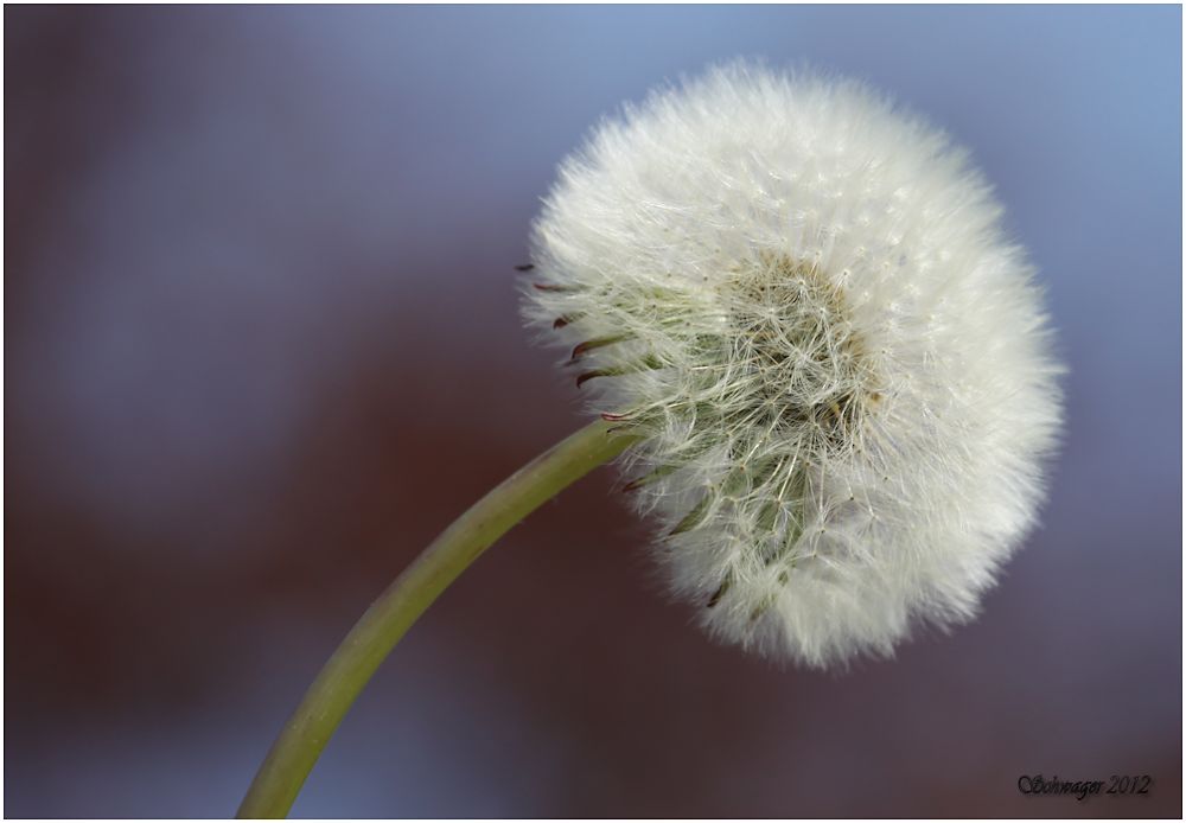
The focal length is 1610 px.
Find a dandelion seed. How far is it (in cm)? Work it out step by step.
Pixel: (804, 353)
Opposite edges: (671, 88), (932, 624)
Size in pixels = sqrt((932 - 671)**2 + (624 - 88)**2) = 596 px
Actual size ~ 4.1 cm
Depth = focal length * actual size / size in pixels = 1610 * 4.1 / 596 = 11.1 cm
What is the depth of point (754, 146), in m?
0.114
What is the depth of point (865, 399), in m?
0.109
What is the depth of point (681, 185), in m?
0.113
